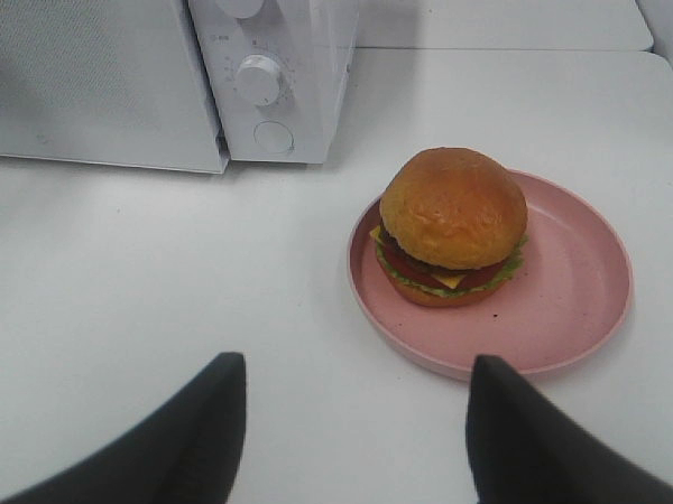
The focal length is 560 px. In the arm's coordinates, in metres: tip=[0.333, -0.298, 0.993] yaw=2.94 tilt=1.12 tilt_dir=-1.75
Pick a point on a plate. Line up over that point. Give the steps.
Plate: pixel (571, 302)
Spot straight below the gripper: below the image
Offset right in the image ~ 0.144 m
Offset up in the image ~ 0.195 m
Image right, in the arm's axes = (cos(yaw), sin(yaw)) = (cos(2.94), sin(2.94)) = (-0.980, 0.200)
Image up, in the arm's axes = (-sin(yaw), cos(yaw)) = (-0.200, -0.980)
Move = offset right * image right + offset up * image up = 0.144 * (-0.980, 0.200) + 0.195 * (-0.200, -0.980) = (-0.180, -0.162) m
New position = tip + move = (0.333, -0.298) + (-0.180, -0.162) = (0.153, -0.460) m
Length of the move = sqrt((-0.180)**2 + (-0.162)**2) = 0.242 m
Already lined up (within 0.02 m)? 0.242 >= 0.02, so no
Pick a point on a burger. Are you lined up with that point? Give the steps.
Burger: pixel (452, 225)
Spot straight below the gripper: below the image
Offset right in the image ~ 0.053 m
Offset up in the image ~ 0.203 m
Image right, in the arm's axes = (cos(yaw), sin(yaw)) = (cos(2.94), sin(2.94)) = (-0.980, 0.200)
Image up, in the arm's axes = (-sin(yaw), cos(yaw)) = (-0.200, -0.980)
Move = offset right * image right + offset up * image up = 0.053 * (-0.980, 0.200) + 0.203 * (-0.200, -0.980) = (-0.093, -0.188) m
New position = tip + move = (0.333, -0.298) + (-0.093, -0.188) = (0.240, -0.486) m
Length of the move = sqrt((-0.093)**2 + (-0.188)**2) = 0.210 m
Lined up (within 0.02 m)? 0.210 >= 0.02, so no
